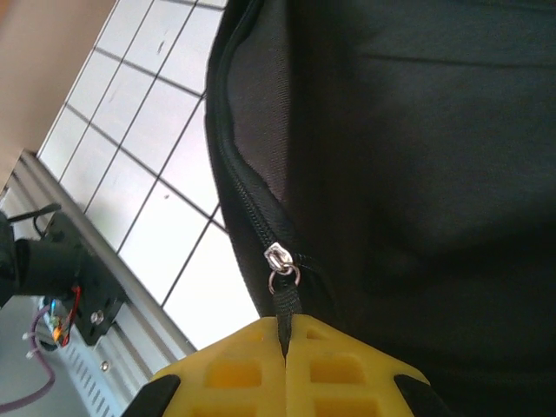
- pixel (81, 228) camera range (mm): 429
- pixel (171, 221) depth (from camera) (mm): 350
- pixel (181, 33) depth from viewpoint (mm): 421
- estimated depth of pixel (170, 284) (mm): 330
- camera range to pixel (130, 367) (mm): 332
